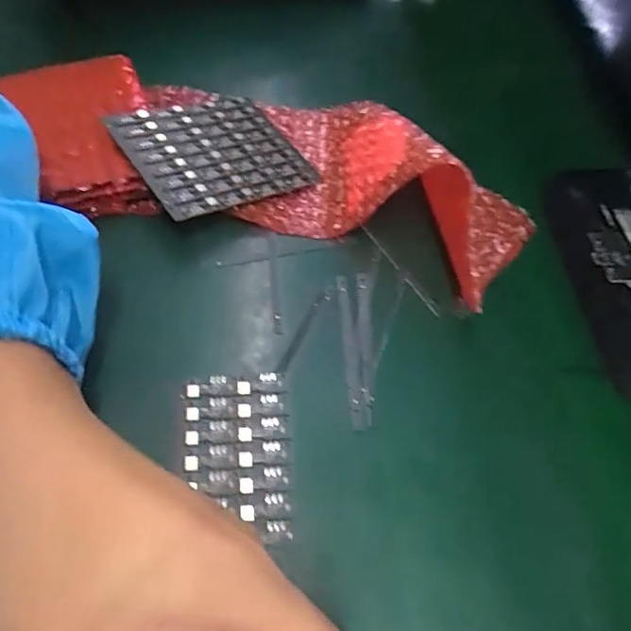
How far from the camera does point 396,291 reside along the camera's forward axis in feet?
1.020

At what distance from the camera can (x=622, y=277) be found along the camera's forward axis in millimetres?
311

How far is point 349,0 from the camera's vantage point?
19.21 inches

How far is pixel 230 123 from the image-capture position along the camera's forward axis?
0.364 m

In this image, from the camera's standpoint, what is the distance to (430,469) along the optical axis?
260mm

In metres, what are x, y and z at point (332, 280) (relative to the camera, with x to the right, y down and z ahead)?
(0.010, -0.021, 0.312)

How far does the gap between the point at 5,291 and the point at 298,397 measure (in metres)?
0.139

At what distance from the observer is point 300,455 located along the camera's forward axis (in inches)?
10.06

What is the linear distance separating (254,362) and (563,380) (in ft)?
0.564

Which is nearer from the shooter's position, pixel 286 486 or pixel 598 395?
pixel 286 486

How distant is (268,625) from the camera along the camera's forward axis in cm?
16.9

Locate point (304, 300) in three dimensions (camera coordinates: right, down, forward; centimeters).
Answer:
(-0.6, -0.8, 30.3)

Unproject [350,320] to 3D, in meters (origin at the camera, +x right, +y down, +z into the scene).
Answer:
(0.020, 0.003, 0.297)

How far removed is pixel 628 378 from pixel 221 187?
0.256 meters

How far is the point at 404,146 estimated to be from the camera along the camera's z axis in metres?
0.300

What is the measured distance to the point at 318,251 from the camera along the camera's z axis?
323 mm

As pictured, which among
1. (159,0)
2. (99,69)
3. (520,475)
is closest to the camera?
(520,475)

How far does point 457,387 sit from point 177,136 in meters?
0.230

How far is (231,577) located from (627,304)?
26.2cm

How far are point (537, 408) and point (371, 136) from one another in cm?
18.6

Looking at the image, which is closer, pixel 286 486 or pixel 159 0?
pixel 286 486

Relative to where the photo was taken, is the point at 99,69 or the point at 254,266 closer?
the point at 254,266

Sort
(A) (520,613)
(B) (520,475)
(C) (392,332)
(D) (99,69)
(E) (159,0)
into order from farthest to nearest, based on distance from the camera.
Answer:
(E) (159,0)
(D) (99,69)
(C) (392,332)
(B) (520,475)
(A) (520,613)
